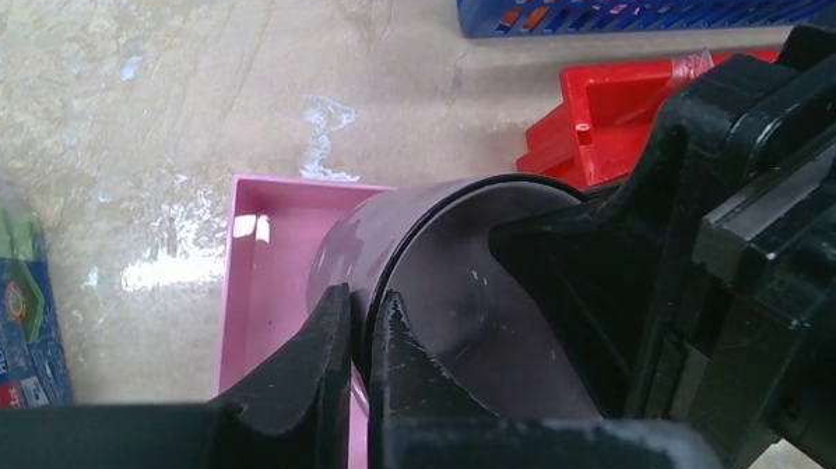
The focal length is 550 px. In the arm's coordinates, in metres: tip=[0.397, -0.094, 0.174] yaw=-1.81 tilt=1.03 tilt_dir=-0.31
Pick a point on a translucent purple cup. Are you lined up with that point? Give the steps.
Translucent purple cup: pixel (480, 306)
Where the gripper would land if lowered straight down: (345, 309)
Error right in the picture ≈ 0.044 m
Error up in the picture ≈ 0.000 m
Picture right, in the arm's axes = (cos(yaw), sin(yaw)) = (cos(-1.81), sin(-1.81)) = (-0.237, -0.972)
Picture up, in the arm's axes = (-sin(yaw), cos(yaw)) = (0.972, -0.237)
Move = error right × picture right + error up × picture up = 0.044 × (-0.237, -0.972) + 0.000 × (0.972, -0.237) = (-0.010, -0.043) m
New position = tip + move = (0.397, -0.094) + (-0.010, -0.043) = (0.387, -0.137) m
Length of the move = √((-0.010)² + (-0.043)²) = 0.044 m
Lined up (within 0.02 m)? 0.044 ≥ 0.02, so no
